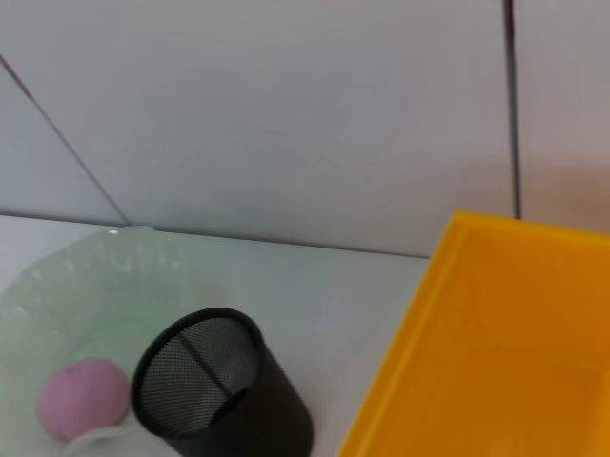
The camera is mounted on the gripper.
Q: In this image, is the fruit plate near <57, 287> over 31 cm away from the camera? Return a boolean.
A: True
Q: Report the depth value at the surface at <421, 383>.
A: 31.0 cm
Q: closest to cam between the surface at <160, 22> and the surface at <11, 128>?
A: The surface at <160, 22>
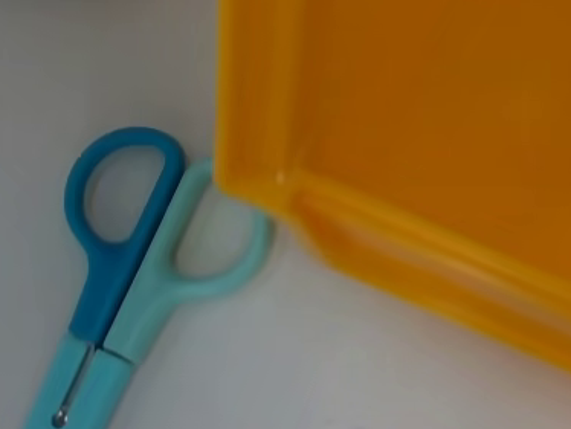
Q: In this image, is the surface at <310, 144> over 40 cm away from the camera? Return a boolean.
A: False
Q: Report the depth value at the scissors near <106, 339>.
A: 21.4 cm
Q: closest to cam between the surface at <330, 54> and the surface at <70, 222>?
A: The surface at <330, 54>
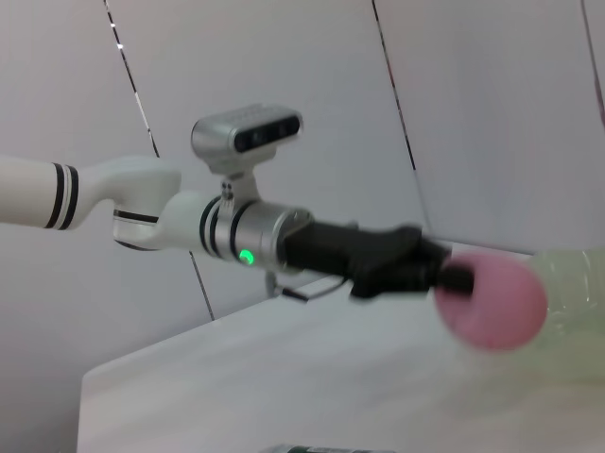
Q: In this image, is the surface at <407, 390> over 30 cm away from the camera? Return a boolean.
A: True
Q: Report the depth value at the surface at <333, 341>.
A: 67.1 cm
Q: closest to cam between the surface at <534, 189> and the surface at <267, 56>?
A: The surface at <534, 189>
